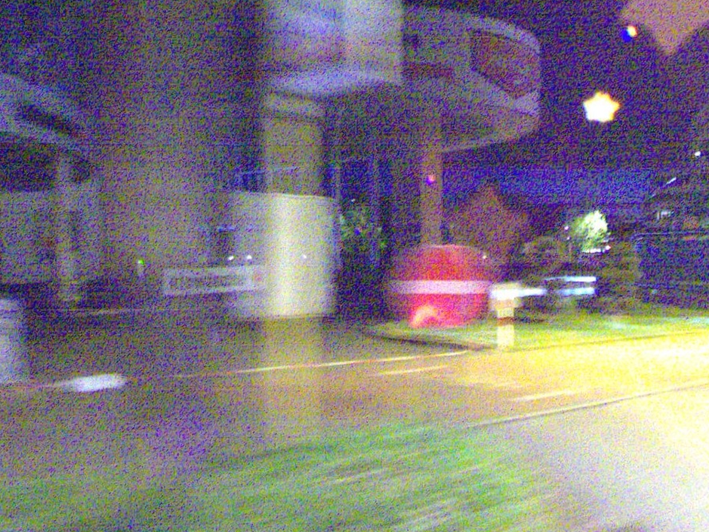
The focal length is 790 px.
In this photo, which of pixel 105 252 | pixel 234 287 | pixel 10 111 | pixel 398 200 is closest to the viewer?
pixel 10 111

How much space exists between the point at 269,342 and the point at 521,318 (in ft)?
28.7

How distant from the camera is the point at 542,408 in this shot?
833cm

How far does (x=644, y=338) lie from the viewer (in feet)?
57.1

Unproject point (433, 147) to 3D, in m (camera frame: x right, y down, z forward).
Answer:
(6.47, -9.60, 67.87)

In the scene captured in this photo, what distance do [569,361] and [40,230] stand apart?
3376 cm

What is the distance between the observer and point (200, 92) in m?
3.48

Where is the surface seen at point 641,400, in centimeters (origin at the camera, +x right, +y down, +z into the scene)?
(324, 148, 937)

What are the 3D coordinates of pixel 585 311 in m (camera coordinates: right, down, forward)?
(6.77, 1.30, 24.26)

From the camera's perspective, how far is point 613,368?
12.0m

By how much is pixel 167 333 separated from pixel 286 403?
15.1 ft

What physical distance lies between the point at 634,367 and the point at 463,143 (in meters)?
55.4

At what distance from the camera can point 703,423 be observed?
821cm

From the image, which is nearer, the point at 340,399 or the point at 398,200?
the point at 340,399

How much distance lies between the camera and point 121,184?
1725 inches

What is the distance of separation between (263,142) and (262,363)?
5160cm

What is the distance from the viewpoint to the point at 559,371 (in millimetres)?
11331

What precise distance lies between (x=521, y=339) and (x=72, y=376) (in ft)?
30.8

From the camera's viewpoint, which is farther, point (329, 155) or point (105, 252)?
point (329, 155)

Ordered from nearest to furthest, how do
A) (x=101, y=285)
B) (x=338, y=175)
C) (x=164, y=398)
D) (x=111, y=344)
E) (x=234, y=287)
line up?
1. (x=164, y=398)
2. (x=111, y=344)
3. (x=234, y=287)
4. (x=101, y=285)
5. (x=338, y=175)

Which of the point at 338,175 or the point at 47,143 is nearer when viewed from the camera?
the point at 47,143

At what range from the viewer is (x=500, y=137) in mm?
63045

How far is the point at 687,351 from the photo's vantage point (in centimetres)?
1511
